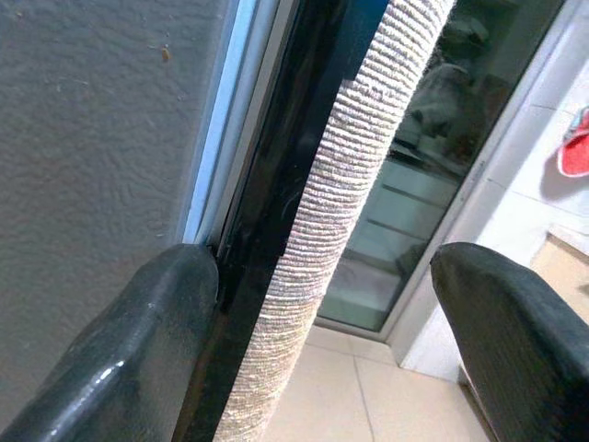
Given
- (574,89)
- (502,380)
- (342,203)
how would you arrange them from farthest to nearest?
(574,89)
(342,203)
(502,380)

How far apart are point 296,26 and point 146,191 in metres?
0.05

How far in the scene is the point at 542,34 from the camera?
3.252 feet

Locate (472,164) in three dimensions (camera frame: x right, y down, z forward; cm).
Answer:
(53.3, -18.3, 113.3)

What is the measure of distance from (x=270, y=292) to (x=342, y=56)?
5.9 centimetres

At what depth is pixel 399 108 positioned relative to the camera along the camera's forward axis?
8.8 centimetres

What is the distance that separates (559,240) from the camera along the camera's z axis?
104.2 cm

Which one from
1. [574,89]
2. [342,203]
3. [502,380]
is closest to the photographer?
[502,380]

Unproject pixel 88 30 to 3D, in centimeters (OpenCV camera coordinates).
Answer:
(-4.5, -4.1, 7.9)

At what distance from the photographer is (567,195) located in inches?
40.32

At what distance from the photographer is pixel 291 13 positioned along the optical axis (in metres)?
0.07

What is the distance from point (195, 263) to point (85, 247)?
1.38 inches

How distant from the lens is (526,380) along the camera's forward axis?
0.208 ft

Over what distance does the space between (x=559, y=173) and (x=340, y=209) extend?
3.794 feet

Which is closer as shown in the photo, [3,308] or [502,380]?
[502,380]

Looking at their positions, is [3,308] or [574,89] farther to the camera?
[574,89]

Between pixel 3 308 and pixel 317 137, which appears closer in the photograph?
pixel 317 137

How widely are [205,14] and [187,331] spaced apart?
0.226 ft

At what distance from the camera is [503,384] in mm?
70

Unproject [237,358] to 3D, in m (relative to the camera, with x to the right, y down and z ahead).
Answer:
(-0.016, 0.036, 0.100)

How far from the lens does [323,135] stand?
0.08 meters

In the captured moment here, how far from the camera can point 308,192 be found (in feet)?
0.29

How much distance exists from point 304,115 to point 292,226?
0.084 feet
